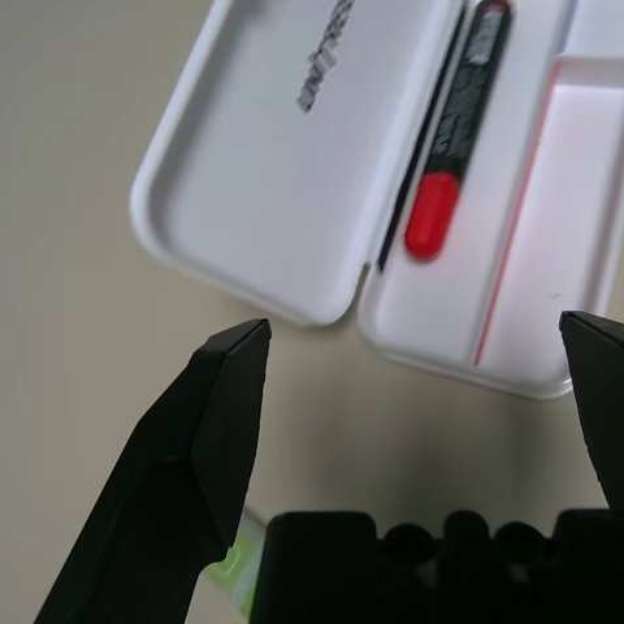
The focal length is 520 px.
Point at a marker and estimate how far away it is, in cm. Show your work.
Position in the image: (458, 129)
Edges: (439, 123), (478, 135)
Size in the image = √((478 - 439)² + (135 - 123)²) = 41 px
Real size ≈ 1.7 cm
Depth = focal length · real size / size in the image = 520 · 1.7 / 41 = 21.6 cm
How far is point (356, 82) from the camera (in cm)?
20.4
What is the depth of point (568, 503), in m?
0.171
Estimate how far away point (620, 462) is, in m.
0.093
